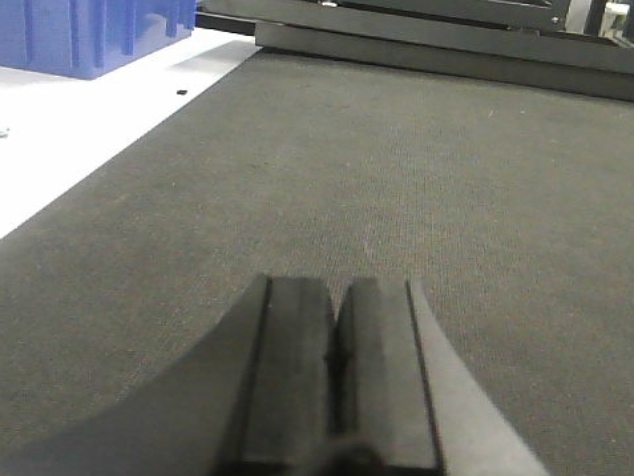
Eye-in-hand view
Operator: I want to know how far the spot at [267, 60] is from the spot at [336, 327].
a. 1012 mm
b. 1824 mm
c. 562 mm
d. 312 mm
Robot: a. 1012 mm
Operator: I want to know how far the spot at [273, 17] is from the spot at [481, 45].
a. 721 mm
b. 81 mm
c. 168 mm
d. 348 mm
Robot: d. 348 mm
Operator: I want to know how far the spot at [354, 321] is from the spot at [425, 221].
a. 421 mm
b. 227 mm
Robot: a. 421 mm
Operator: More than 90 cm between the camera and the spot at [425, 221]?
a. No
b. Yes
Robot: a. No
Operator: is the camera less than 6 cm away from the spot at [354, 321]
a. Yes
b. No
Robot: b. No
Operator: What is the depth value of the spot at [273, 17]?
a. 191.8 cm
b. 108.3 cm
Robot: b. 108.3 cm
